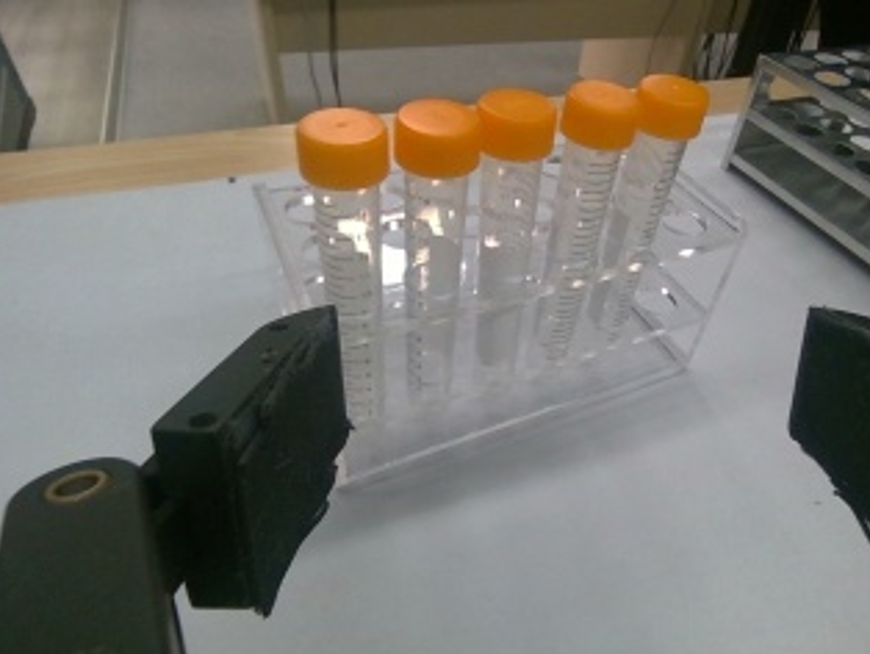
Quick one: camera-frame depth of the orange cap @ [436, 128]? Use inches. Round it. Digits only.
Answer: 5
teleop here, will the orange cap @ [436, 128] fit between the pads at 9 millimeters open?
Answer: no
